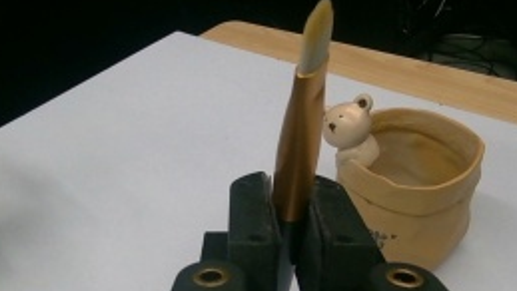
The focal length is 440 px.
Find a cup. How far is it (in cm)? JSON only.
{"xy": [418, 194], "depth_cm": 21.6}
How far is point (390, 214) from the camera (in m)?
0.23
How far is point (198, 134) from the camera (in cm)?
42.7
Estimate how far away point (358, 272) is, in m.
0.08
